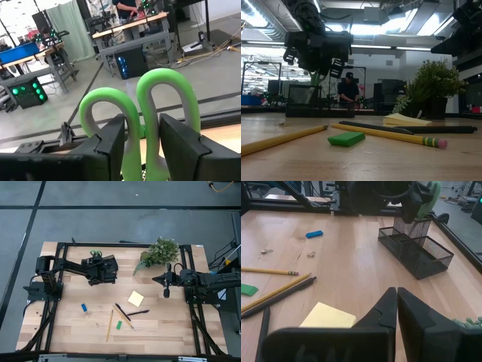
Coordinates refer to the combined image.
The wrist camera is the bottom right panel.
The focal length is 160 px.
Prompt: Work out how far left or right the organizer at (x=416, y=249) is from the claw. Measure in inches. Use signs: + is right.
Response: +3.6

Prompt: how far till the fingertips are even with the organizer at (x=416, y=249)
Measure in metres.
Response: 0.372

